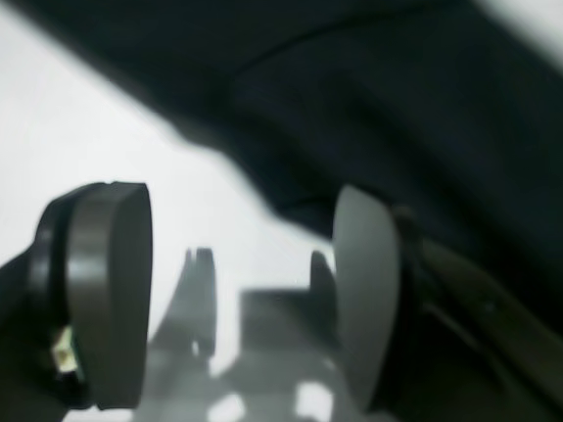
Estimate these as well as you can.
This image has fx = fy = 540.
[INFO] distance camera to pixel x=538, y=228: 204mm
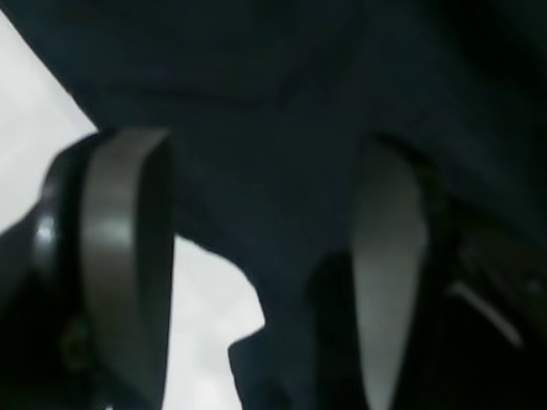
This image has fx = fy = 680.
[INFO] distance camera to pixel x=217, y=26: 257mm
